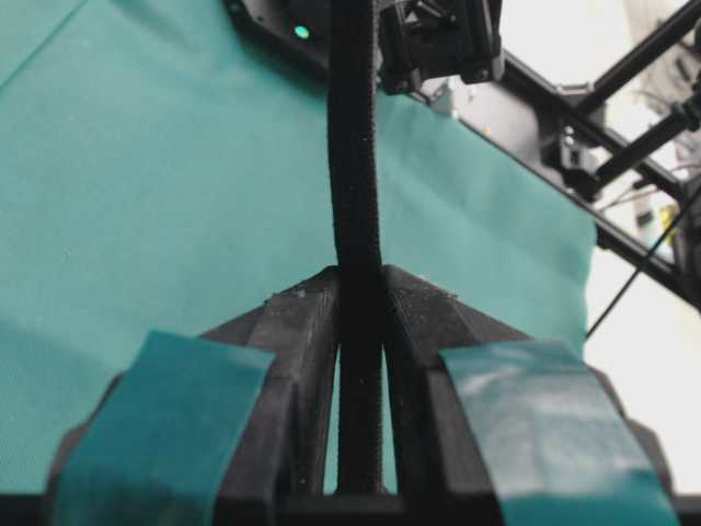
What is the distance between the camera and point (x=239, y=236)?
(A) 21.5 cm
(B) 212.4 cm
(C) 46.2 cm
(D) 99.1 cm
C
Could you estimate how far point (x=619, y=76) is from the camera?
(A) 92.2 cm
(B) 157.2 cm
A
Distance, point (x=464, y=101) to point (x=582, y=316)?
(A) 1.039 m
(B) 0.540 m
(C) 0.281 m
C
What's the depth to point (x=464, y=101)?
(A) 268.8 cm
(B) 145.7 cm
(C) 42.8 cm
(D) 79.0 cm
D
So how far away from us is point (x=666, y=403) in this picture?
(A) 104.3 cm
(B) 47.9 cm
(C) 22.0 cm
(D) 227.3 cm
A
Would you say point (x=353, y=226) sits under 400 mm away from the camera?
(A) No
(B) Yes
B
